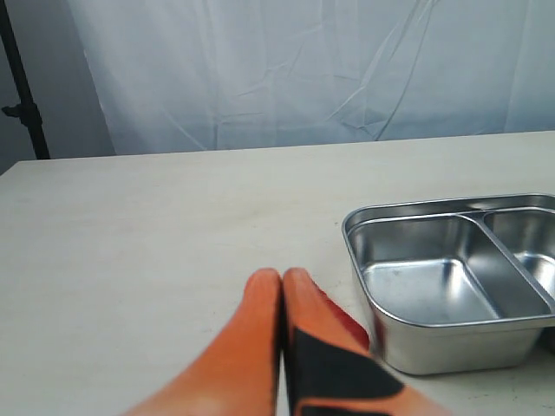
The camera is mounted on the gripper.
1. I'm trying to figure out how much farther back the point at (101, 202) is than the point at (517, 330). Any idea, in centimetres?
approx. 27.9 cm
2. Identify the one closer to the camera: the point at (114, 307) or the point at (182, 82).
the point at (114, 307)
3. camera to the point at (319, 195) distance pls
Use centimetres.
approx. 55.0 cm
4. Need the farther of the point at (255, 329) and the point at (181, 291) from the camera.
the point at (181, 291)
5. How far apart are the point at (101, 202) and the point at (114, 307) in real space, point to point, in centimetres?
approx. 21.1 cm
